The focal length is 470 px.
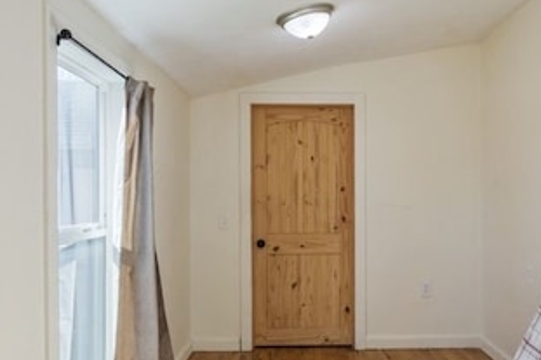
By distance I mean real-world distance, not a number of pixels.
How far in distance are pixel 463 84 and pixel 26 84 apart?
10.9 feet

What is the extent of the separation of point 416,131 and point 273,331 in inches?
82.8

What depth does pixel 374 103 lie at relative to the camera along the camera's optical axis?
156 inches

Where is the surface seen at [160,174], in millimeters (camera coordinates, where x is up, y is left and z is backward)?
(22, 700, -3197)

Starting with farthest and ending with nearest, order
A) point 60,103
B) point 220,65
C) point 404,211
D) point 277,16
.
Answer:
point 404,211 → point 220,65 → point 277,16 → point 60,103

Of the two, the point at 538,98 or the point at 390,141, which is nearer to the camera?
the point at 538,98

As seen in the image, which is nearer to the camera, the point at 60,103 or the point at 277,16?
the point at 60,103

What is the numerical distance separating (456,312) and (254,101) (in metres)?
2.46

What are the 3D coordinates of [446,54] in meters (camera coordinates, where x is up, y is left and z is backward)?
(1.03, -1.48, -3.90)

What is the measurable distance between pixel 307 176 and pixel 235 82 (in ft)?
3.18

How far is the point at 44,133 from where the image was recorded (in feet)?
5.60

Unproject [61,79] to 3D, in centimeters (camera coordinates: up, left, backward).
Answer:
(42, 88, -217)

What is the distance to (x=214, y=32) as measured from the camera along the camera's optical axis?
2.64 meters

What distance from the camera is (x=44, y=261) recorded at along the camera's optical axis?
1678mm

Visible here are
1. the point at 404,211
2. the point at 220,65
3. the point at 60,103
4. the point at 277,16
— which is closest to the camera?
the point at 60,103

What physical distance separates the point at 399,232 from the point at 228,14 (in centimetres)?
231

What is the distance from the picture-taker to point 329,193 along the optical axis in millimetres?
4051

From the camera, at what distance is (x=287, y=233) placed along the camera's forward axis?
4.07 metres

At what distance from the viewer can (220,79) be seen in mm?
3649

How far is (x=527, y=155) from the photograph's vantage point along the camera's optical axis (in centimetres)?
302

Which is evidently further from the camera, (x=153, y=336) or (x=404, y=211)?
(x=404, y=211)

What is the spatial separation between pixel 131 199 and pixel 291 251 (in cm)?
198

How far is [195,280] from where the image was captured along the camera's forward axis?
4023 millimetres
